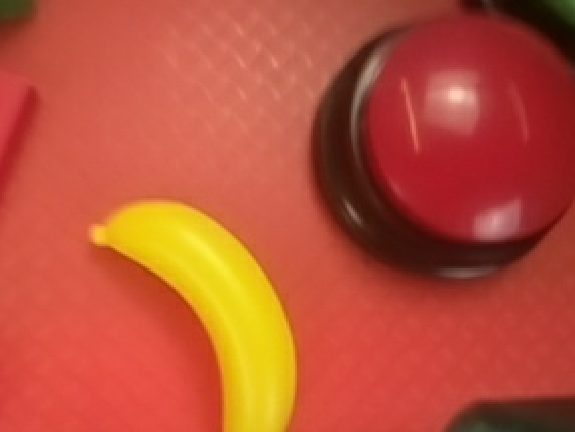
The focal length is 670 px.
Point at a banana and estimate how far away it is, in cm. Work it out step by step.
Location: (168, 239)
Opposite edges: (143, 201), (285, 429)
Size in the image = √((285 - 143)² + (429 - 201)²) = 269 px
Real size ≈ 8.4 cm
Distance = focal length × real size / size in the image = 670 × 8.4 / 269 = 20.9 cm
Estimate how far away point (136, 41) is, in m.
0.235
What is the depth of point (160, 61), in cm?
23.4
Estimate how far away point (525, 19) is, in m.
0.221
